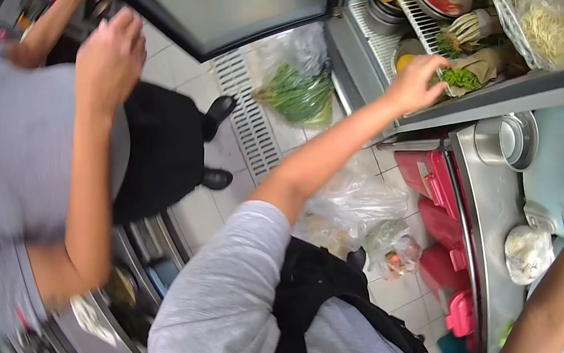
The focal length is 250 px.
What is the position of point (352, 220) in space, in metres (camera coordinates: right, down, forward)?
(0.320, 0.208, 1.098)

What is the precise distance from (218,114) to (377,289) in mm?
1308

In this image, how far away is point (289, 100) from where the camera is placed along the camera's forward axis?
1.035 metres

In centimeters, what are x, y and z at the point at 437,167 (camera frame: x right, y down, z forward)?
(50.8, -2.2, 69.9)

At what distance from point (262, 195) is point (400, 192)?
945mm

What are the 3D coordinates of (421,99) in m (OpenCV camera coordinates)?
(0.219, -0.122, 0.337)

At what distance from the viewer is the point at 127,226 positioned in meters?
0.929

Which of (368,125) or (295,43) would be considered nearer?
(368,125)

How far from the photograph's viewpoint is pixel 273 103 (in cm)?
109.8

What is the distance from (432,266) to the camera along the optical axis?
1.053m

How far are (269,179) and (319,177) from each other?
0.070 meters

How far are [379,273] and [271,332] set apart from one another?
111.5 cm

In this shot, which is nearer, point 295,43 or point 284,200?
point 284,200

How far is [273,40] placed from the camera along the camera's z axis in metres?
1.103

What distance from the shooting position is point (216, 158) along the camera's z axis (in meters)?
1.329

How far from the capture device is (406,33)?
0.660m

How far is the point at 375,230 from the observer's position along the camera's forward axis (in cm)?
120.9

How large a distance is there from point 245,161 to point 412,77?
3.535 feet

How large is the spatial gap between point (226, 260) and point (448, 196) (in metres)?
0.756

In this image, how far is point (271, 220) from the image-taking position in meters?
0.274
